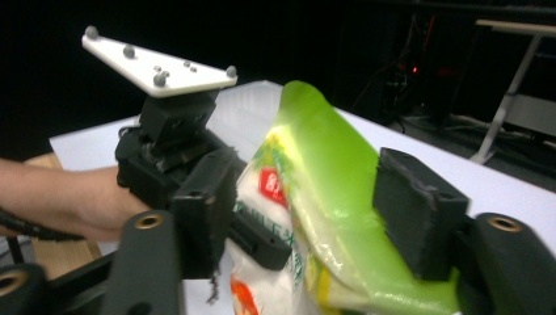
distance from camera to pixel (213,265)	7.4cm
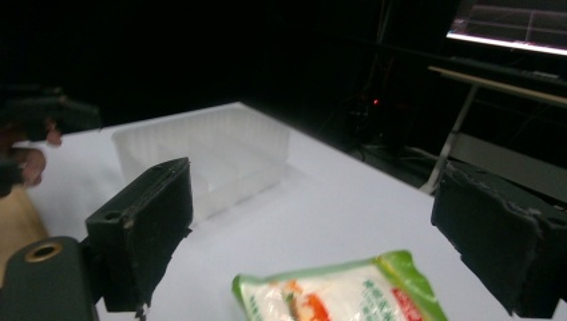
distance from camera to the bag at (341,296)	28.3cm
